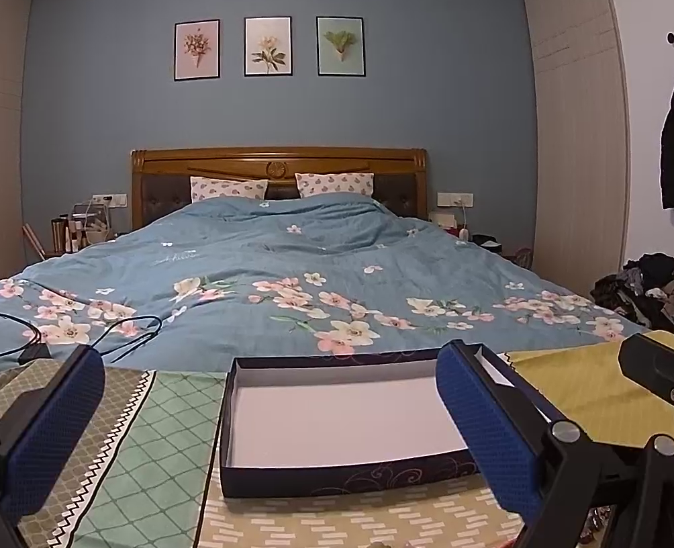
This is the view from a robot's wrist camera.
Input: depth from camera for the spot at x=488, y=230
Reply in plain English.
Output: Maybe 8.7 feet.
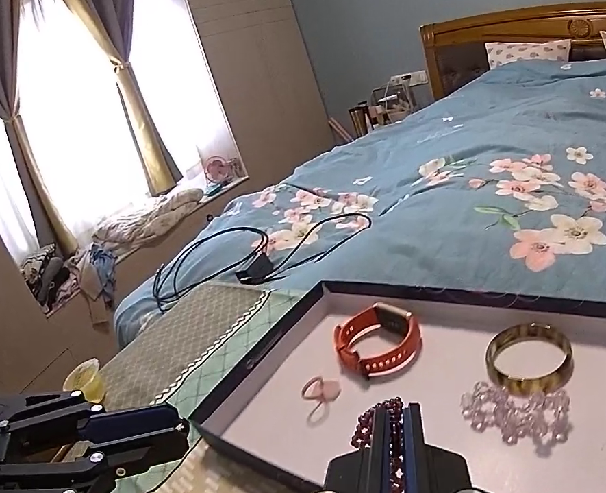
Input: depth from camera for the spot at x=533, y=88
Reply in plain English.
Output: Maybe 4.8 feet.
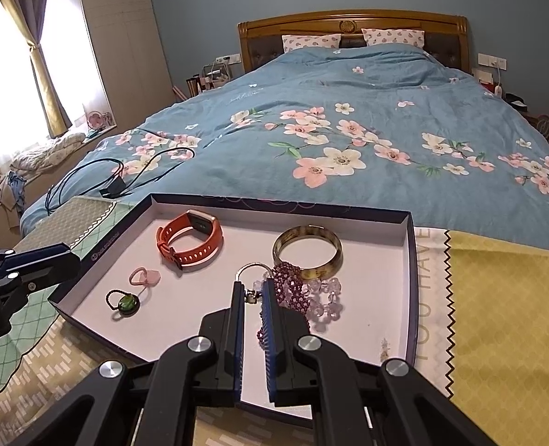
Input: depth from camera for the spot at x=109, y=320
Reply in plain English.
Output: Maybe 0.7 feet.
